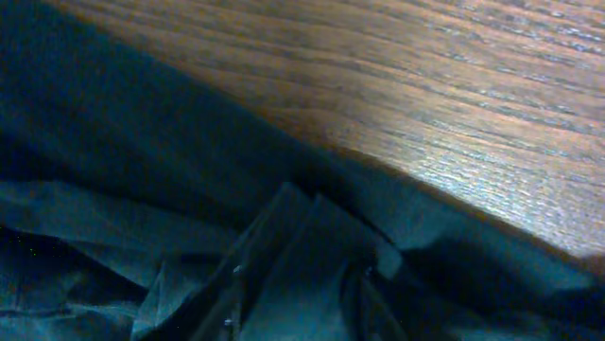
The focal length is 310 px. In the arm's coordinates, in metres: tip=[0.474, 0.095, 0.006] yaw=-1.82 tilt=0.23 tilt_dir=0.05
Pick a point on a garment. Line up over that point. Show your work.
Garment: at (192, 230)
Spot straight below the gripper: (299, 282)
Error right in the image ≈ -0.034 m
Error up in the image ≈ 0.014 m
Image right, in the arm's axes = (cos(yaw), sin(yaw)) = (cos(-1.82), sin(-1.82)) = (-0.247, -0.969)
Image up, in the arm's axes = (-sin(yaw), cos(yaw)) = (0.969, -0.247)
Move = error right * image right + error up * image up = -0.034 * (-0.247, -0.969) + 0.014 * (0.969, -0.247) = (0.022, 0.029) m
Goal = tip + move = (0.474, 0.095) + (0.022, 0.029) = (0.496, 0.124) m
Length of the move = sqrt(0.022^2 + 0.029^2) = 0.036 m
Lined up already (within 0.02 m)? 0.036 >= 0.02, so no
